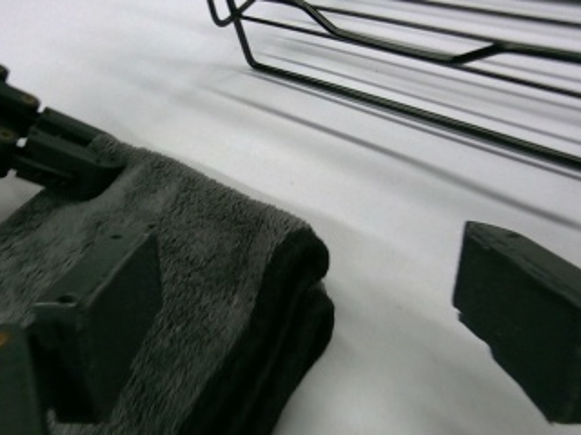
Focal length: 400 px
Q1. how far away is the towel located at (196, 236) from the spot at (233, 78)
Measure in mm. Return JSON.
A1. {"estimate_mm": 125}

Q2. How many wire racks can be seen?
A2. There is one wire rack.

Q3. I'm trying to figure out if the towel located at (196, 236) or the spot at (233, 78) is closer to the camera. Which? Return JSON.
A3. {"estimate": "towel located at (196, 236)"}

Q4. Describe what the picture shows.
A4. A folded dark grey fuzzy cloth lies on a white surface near a black wire rack, with dark gripper parts at the left and right and another dark mechanical part touching the cloth.

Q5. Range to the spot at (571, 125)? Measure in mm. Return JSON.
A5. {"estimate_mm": 170}

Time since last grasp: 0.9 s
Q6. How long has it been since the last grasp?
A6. 0.9 seconds

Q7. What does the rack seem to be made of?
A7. It seems to be made of dark metal wire.

